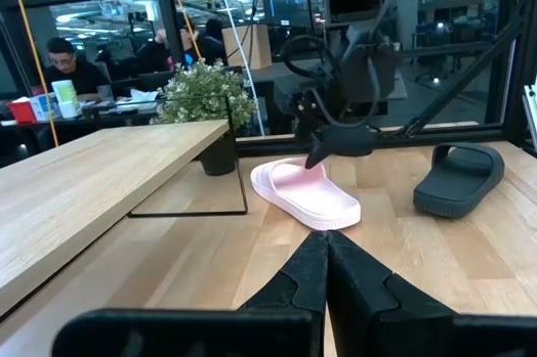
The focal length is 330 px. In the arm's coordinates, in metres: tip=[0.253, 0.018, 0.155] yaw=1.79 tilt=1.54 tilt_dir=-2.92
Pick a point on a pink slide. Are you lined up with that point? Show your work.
Pink slide: at (295, 187)
Going straight down, the gripper lands: below the image
Offset right in the image ≈ -0.025 m
Offset up in the image ≈ 0.396 m
Image right, in the arm's axes = (cos(yaw), sin(yaw)) = (cos(1.79), sin(1.79)) = (-0.217, 0.976)
Image up, in the arm's axes = (-sin(yaw), cos(yaw)) = (-0.976, -0.217)
Move = offset right · image right + offset up · image up = -0.025 · (-0.217, 0.976) + 0.396 · (-0.976, -0.217) = (-0.381, -0.110) m
Goal = tip + move = (0.253, 0.018) + (-0.381, -0.110) = (-0.128, -0.092) m
Length of the move = √((-0.381)² + (-0.110)²) = 0.397 m
Lined up (within 0.02 m)? 0.397 ≥ 0.02, so no
